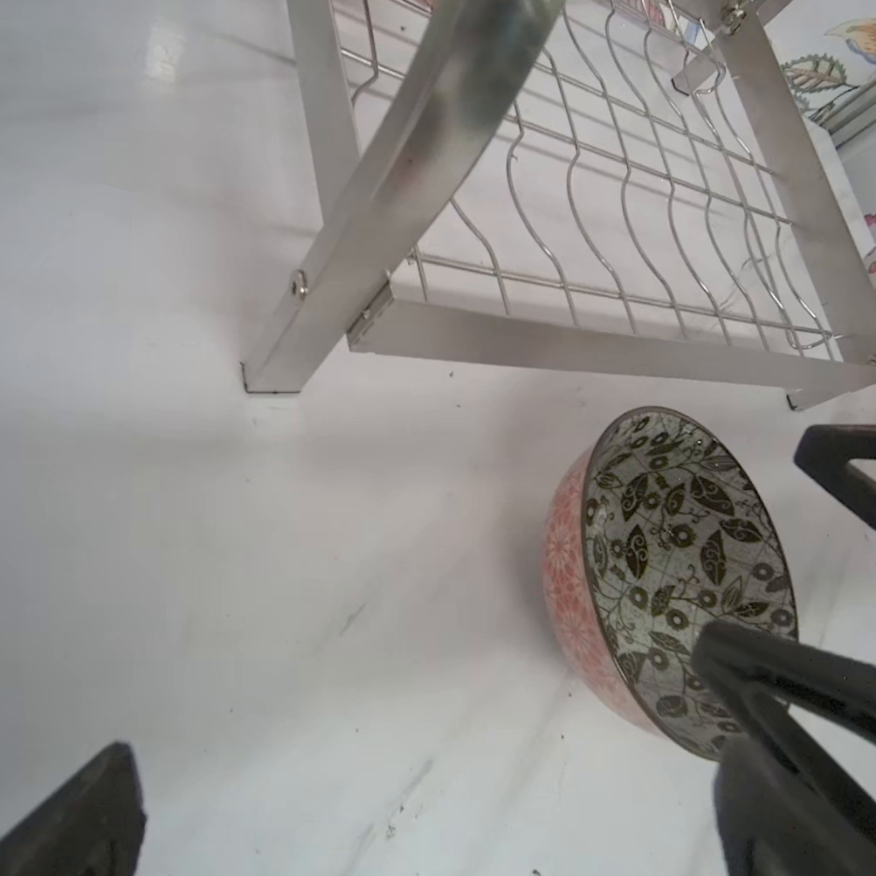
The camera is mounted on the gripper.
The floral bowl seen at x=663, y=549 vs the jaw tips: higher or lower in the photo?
higher
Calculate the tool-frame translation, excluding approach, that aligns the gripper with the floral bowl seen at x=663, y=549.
9.6 centimeters to the right, then 6.0 centimeters down
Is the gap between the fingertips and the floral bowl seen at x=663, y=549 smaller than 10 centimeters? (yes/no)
no
